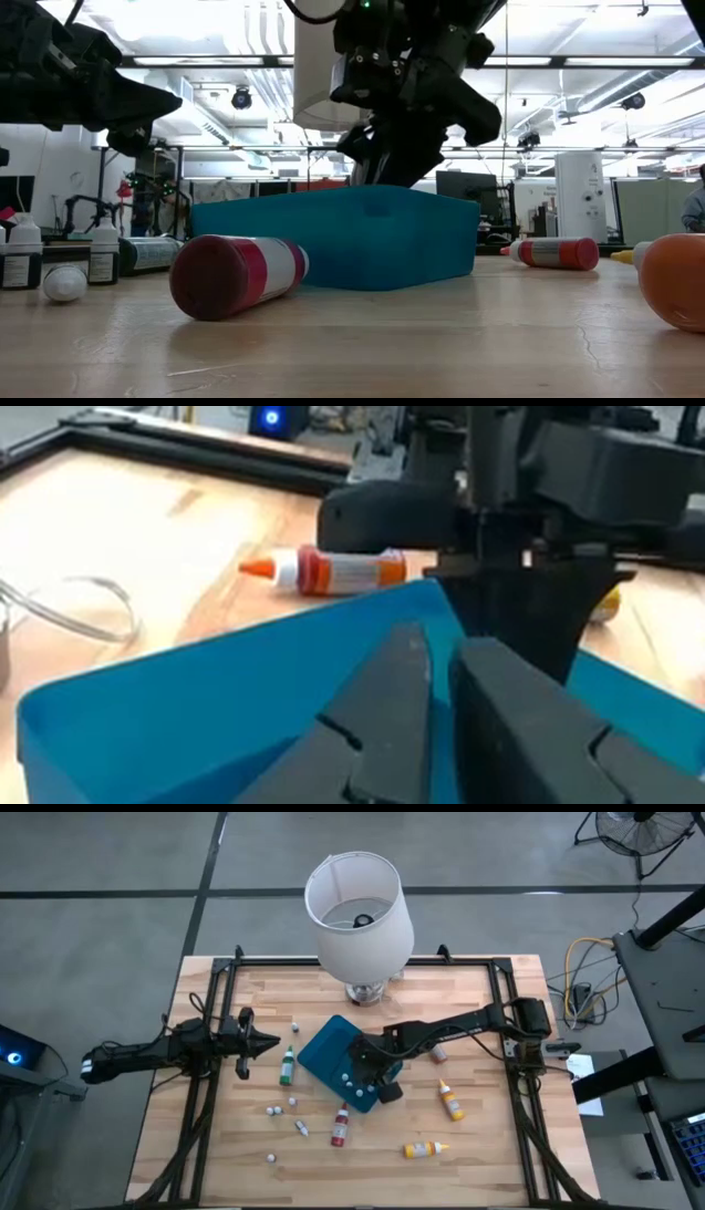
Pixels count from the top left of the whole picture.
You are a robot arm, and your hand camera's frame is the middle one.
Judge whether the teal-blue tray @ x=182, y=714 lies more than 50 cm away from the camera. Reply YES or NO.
NO.
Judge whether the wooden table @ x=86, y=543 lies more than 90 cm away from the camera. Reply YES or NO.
NO.
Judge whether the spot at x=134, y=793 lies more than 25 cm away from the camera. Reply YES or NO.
YES.
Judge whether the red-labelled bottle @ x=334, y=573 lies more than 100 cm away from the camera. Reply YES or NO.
NO.
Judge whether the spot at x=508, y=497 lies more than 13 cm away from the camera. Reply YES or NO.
YES.
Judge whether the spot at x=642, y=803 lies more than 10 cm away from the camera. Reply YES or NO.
NO.
